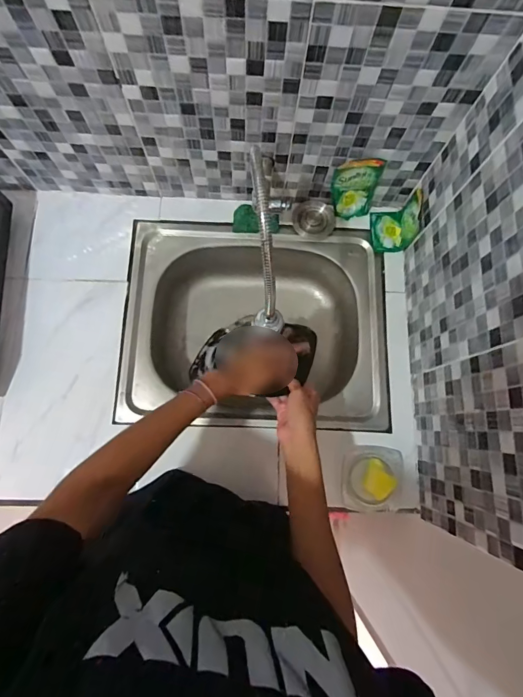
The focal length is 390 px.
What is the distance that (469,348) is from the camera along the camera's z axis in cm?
54.7

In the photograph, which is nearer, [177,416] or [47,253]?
[177,416]

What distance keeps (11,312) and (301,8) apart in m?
0.667

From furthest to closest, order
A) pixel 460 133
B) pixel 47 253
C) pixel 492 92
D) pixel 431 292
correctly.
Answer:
1. pixel 47 253
2. pixel 431 292
3. pixel 460 133
4. pixel 492 92

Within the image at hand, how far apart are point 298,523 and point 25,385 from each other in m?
0.531

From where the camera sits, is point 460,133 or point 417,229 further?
point 417,229

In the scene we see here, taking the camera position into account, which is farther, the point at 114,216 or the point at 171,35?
the point at 114,216

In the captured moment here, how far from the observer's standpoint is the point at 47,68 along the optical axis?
1.634 ft

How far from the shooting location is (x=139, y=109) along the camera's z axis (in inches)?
22.32

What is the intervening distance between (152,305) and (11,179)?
1.184 ft

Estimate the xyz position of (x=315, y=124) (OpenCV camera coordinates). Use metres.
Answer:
(0.083, -0.346, 0.588)

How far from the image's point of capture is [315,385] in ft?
2.750

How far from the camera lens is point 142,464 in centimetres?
44.6

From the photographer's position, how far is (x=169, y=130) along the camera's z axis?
0.606 meters

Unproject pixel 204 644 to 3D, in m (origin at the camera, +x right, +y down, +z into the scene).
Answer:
(-0.036, 0.184, 0.252)

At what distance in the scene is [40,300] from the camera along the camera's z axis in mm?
735

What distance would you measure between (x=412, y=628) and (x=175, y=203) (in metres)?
0.925

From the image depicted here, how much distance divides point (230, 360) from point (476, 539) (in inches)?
16.00

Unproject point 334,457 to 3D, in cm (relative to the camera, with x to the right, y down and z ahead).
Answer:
(12.9, 19.0, 70.0)

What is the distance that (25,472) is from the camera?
0.663 metres

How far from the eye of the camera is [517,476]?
1.462 feet

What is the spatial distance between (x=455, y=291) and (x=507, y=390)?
0.180 metres

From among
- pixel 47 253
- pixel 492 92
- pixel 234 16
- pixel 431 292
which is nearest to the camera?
pixel 234 16
